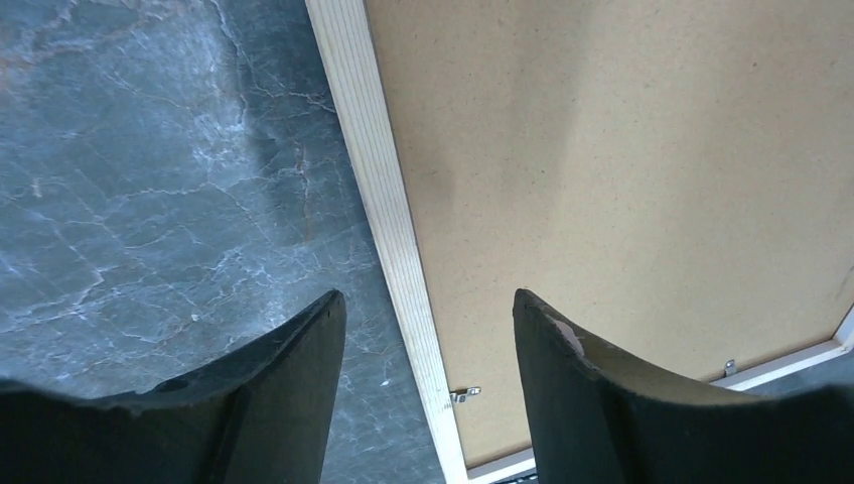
I need to move sideways to line up with the small metal clip seen at (x=460, y=393), and the move is 0.017 m right.
Measured from the camera, the small metal clip seen at (x=460, y=393) is 0.248 m away.
